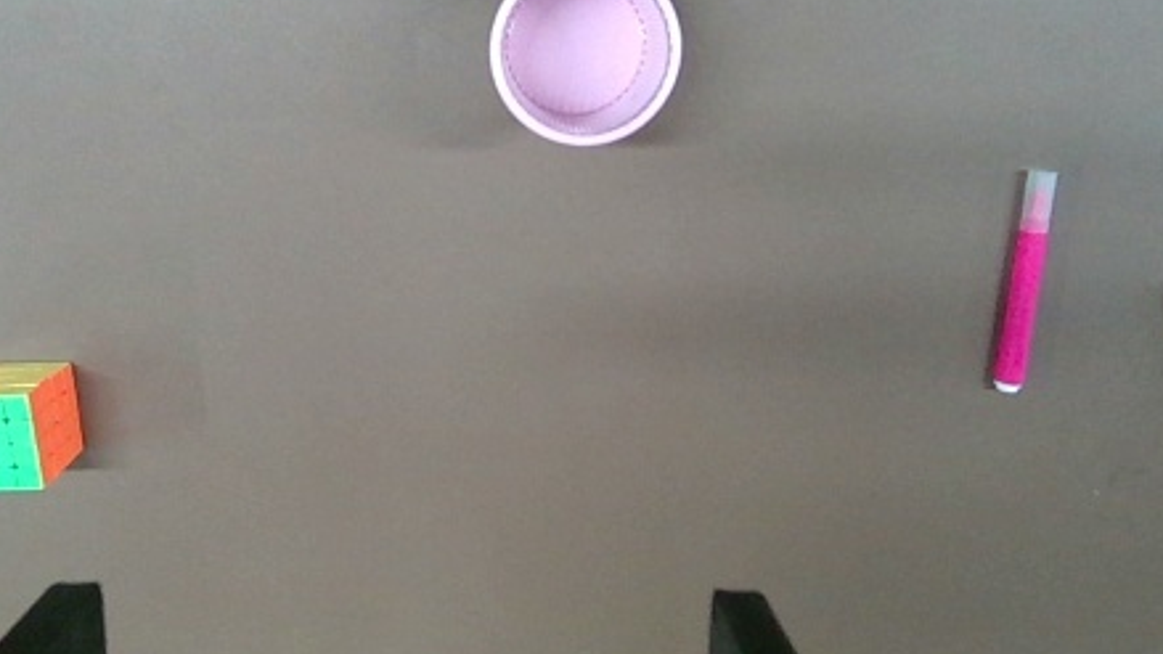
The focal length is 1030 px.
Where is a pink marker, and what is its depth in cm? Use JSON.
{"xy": [1037, 189], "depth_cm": 58.1}
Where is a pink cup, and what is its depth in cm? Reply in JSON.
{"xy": [584, 30], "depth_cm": 56.9}
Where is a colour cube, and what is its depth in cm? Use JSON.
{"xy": [6, 424], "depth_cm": 58.3}
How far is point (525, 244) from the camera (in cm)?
60.7
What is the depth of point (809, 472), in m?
0.632
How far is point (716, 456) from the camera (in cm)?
63.3
